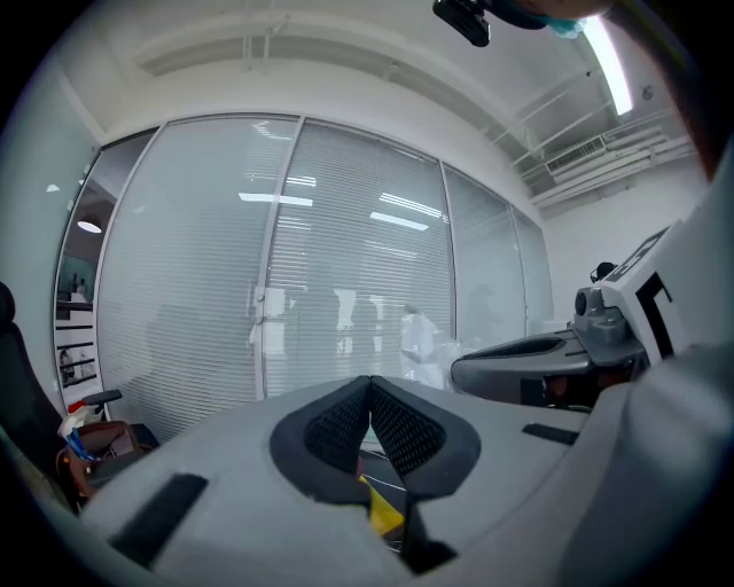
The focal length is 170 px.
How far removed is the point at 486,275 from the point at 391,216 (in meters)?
0.889

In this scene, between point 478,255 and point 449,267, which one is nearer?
point 449,267

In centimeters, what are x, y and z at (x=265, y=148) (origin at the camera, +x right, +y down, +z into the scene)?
(-59.1, -82.7, 73.7)

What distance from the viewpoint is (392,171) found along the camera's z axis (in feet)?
3.336

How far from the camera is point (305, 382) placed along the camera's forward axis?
70.6cm

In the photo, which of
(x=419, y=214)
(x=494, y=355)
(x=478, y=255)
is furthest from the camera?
(x=478, y=255)

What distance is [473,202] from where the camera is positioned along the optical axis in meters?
1.274

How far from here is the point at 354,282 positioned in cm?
84.1

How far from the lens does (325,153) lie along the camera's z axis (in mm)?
865

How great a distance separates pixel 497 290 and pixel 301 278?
1.453 meters

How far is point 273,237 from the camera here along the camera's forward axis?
0.725m

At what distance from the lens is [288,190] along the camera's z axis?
76.9cm

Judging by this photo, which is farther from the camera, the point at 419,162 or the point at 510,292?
the point at 510,292

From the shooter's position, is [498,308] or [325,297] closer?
[325,297]

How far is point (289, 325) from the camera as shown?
715 mm

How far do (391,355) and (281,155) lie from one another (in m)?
1.272

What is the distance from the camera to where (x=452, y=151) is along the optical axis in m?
1.301

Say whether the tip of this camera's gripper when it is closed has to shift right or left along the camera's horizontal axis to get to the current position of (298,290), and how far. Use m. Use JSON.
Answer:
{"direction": "left", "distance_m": 0.320}

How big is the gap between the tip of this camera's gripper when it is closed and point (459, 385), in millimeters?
71

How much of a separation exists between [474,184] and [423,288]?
1.274 metres

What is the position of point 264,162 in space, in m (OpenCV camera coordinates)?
(-0.569, -0.712, 0.731)

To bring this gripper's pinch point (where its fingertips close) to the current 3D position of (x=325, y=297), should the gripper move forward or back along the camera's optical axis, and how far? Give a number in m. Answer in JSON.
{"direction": "forward", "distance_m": 0.675}

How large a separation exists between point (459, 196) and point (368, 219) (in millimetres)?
884

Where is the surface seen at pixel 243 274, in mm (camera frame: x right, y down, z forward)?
(-547, -76, 664)

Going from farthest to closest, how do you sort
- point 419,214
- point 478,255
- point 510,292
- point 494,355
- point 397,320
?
point 510,292
point 478,255
point 419,214
point 397,320
point 494,355

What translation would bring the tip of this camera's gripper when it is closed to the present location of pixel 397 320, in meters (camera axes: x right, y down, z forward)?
(0.146, 0.099, 0.790)

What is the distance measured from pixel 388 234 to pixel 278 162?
2.453 feet
